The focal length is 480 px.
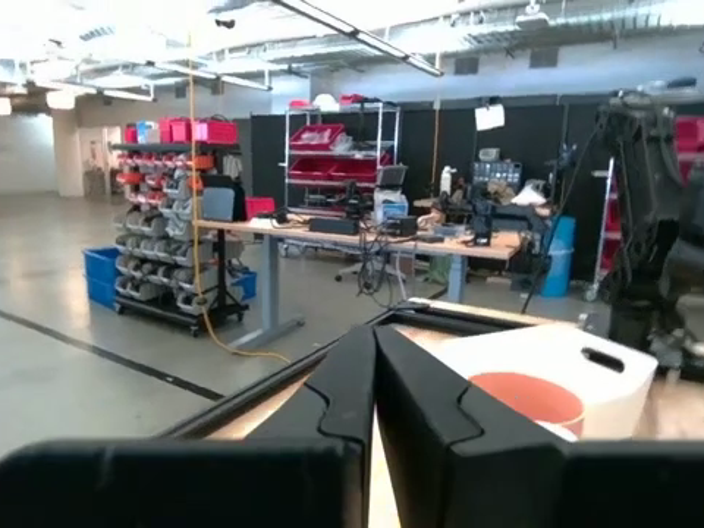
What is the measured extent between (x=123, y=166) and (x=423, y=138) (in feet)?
9.228

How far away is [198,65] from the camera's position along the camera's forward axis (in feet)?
17.723

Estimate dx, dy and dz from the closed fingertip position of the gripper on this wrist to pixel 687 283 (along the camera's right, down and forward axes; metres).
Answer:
(0.374, 0.003, 0.441)

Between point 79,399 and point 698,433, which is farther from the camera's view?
point 79,399

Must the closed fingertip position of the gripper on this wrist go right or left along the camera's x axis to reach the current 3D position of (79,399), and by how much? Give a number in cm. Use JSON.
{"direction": "left", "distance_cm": 129.6}

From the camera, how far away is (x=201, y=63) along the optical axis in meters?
5.397

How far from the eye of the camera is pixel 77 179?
213.47 inches

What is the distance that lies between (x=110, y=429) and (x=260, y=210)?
1450mm

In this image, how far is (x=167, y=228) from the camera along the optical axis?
9.846 ft

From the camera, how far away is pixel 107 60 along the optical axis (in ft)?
16.601

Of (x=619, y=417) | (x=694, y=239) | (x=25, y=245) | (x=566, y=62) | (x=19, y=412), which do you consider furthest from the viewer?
(x=25, y=245)

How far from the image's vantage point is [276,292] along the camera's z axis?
3146 millimetres

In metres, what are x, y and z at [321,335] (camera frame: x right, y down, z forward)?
(-0.202, 0.470, 3.132)

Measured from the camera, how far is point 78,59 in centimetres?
497.2

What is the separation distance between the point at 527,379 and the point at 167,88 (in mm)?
5880

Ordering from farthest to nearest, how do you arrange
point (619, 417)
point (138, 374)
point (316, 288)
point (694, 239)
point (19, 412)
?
1. point (316, 288)
2. point (138, 374)
3. point (19, 412)
4. point (694, 239)
5. point (619, 417)

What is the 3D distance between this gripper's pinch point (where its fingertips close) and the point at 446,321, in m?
0.731

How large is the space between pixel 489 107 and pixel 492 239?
2830 millimetres

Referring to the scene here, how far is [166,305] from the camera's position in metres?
3.176

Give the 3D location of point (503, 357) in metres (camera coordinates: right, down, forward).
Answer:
(0.175, 0.108, 0.557)

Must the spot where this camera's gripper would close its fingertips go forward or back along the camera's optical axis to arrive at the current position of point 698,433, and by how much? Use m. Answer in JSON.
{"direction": "forward", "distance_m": 0.410}

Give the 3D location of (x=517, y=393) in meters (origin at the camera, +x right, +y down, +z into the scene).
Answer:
(0.117, 0.092, 0.340)

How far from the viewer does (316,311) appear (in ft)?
11.847

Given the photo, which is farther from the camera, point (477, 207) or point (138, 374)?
point (138, 374)

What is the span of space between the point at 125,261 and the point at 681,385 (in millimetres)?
3393

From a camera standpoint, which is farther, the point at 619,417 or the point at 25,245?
the point at 25,245

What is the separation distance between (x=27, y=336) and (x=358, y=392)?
11.495ft
